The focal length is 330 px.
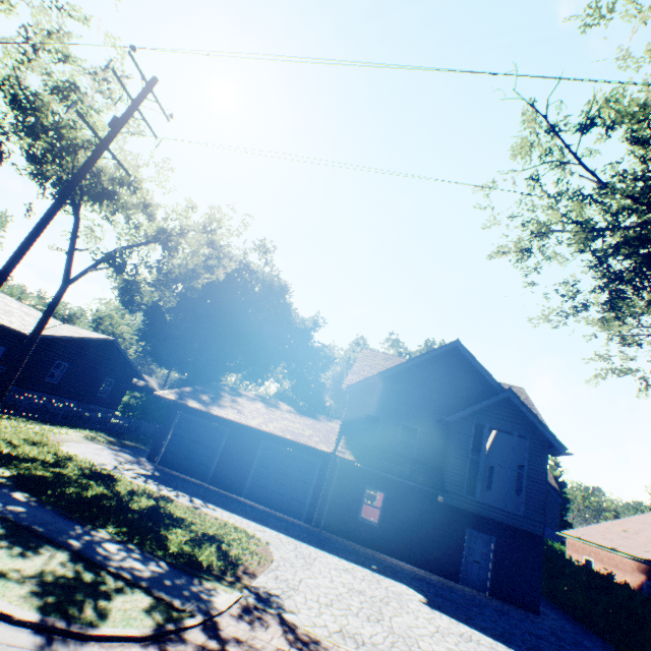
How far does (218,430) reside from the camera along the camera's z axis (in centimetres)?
1858

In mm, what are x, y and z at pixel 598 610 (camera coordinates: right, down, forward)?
(11452, 11964, 13648)

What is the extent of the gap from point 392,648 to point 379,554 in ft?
28.0

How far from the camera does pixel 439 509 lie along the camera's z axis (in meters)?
15.6

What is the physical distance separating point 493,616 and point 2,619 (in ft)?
46.0

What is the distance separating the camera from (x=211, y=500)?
14.2m

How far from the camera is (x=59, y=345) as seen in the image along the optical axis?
24.2 metres

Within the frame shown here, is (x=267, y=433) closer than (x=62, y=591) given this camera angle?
No

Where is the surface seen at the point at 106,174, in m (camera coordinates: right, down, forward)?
(-11.48, -7.91, 17.05)

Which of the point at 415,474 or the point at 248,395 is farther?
the point at 248,395

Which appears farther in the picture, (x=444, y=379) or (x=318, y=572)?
(x=444, y=379)

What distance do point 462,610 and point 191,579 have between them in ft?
31.3

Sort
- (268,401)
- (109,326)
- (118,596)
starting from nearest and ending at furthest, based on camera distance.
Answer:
(118,596)
(268,401)
(109,326)

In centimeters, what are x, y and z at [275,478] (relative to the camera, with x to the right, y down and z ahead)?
(-266, 808, 1717)

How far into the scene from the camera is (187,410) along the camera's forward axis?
19250 mm

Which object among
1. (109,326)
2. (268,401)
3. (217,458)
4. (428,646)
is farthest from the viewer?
(109,326)

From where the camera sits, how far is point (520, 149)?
14031 millimetres

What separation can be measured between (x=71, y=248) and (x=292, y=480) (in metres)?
17.5

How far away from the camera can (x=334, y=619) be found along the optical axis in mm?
7453

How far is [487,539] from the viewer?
49.2ft

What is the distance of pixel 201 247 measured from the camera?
942 inches

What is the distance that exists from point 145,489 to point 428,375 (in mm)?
14354

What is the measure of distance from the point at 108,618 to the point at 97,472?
975cm
